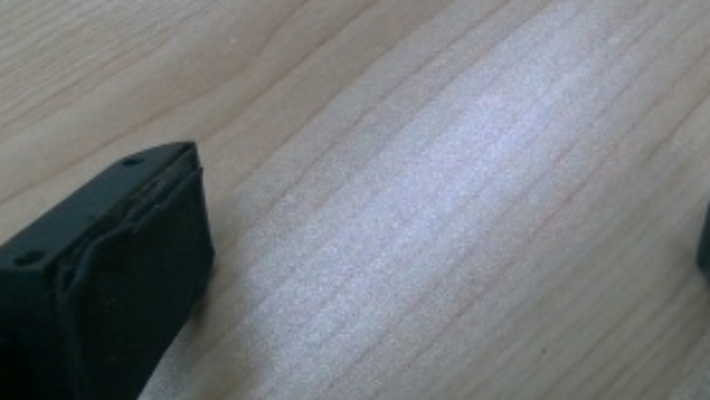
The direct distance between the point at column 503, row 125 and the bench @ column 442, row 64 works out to two centimetres.
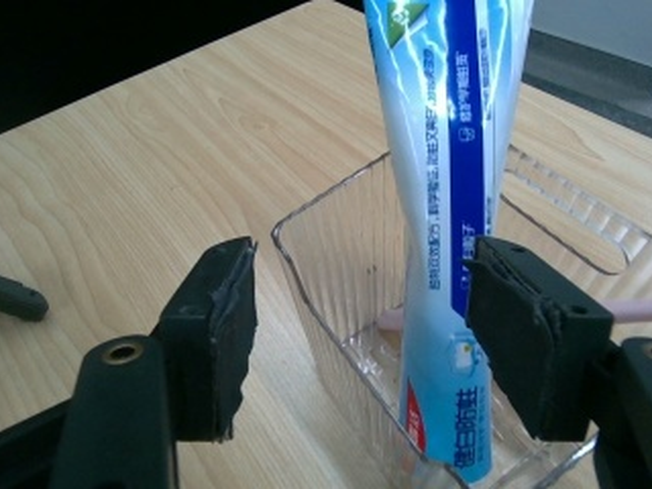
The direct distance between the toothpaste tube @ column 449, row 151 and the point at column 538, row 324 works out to eight centimetres.
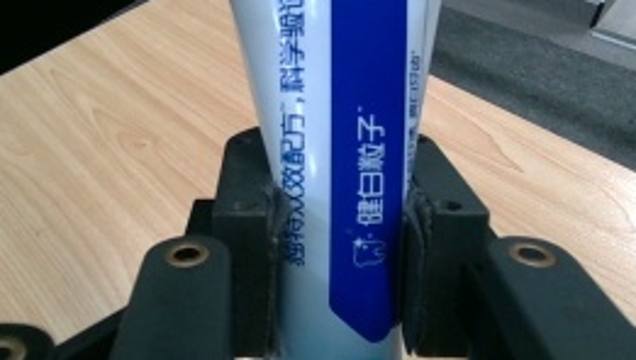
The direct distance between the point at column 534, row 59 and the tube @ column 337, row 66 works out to one hundred forty-four centimetres.
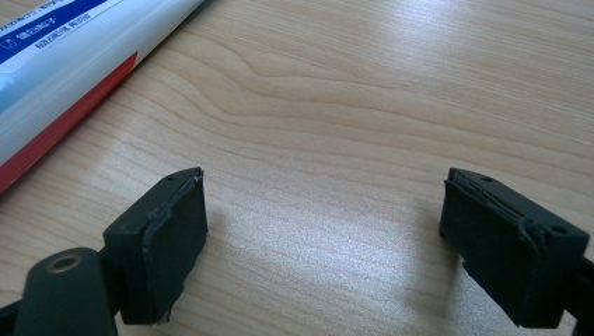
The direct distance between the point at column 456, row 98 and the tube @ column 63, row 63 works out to fifteen centimetres.
